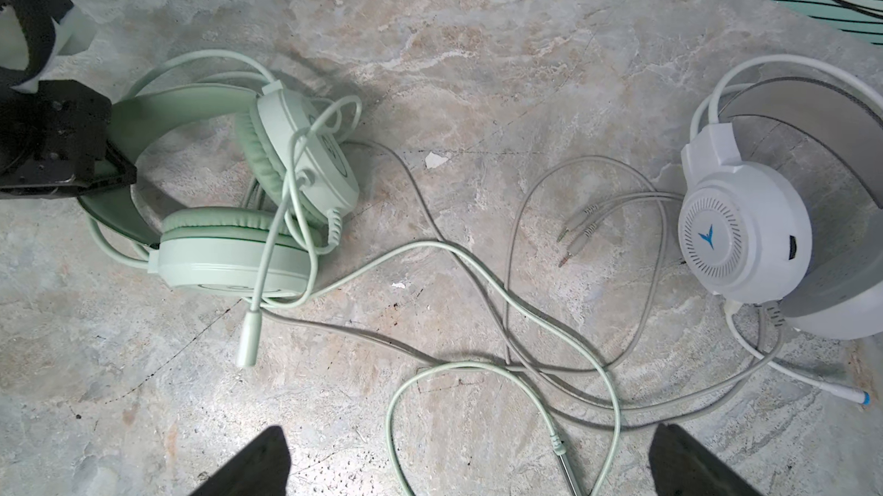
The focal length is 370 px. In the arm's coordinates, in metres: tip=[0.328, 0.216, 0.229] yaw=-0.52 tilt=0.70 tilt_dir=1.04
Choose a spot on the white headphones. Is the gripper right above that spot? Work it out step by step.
White headphones: at (745, 238)
Where the gripper would land: (462, 363)
Error right in the picture ~ 0.190 m
Error up in the picture ~ 0.081 m
Picture right, in the arm's axes = (cos(yaw), sin(yaw)) = (cos(-0.52), sin(-0.52)) = (0.868, -0.497)
Picture up, in the arm's axes = (-sin(yaw), cos(yaw)) = (0.497, 0.868)
Move = error right * picture right + error up * picture up = 0.190 * (0.868, -0.497) + 0.081 * (0.497, 0.868) = (0.205, -0.024) m
New position = tip + move = (0.328, 0.216) + (0.205, -0.024) = (0.533, 0.192) m
Length of the move = sqrt(0.205**2 + (-0.024)**2) = 0.206 m
Lined up (within 0.02 m)? 0.206 >= 0.02, so no
